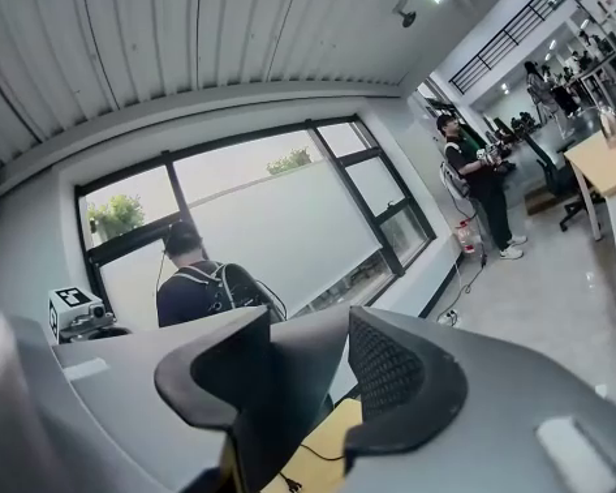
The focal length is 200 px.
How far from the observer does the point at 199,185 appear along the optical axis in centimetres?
161.7

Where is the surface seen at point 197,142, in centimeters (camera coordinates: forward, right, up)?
(159.4, -109.6, 98.2)

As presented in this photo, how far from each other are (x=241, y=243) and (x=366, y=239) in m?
1.323

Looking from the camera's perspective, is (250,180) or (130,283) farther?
(250,180)

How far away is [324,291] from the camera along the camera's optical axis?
186.2cm

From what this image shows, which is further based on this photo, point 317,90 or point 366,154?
point 366,154

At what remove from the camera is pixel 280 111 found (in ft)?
5.855

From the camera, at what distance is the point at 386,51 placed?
174.5 cm

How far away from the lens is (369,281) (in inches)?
83.23

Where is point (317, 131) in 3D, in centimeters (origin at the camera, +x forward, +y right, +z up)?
(215.9, 11.6, 141.8)

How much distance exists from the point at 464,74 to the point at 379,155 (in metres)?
6.907

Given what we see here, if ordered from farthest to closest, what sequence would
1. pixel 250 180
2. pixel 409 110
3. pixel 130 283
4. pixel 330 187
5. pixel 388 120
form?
pixel 409 110 → pixel 388 120 → pixel 330 187 → pixel 250 180 → pixel 130 283

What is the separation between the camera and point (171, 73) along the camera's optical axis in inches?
39.40

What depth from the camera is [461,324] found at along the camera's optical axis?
138.4 centimetres

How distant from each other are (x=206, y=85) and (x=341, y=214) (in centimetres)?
187.4

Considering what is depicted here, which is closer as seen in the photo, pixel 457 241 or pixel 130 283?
pixel 130 283

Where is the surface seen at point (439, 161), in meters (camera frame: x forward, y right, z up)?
(1.921, 1.569, 0.960)

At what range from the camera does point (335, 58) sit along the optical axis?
161.4 cm

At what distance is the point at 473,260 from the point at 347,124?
8.342ft

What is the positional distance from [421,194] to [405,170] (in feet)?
1.298

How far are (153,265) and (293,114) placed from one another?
81.69 inches

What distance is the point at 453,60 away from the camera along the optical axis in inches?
160.94

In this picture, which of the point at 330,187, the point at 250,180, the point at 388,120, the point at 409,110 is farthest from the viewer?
the point at 409,110
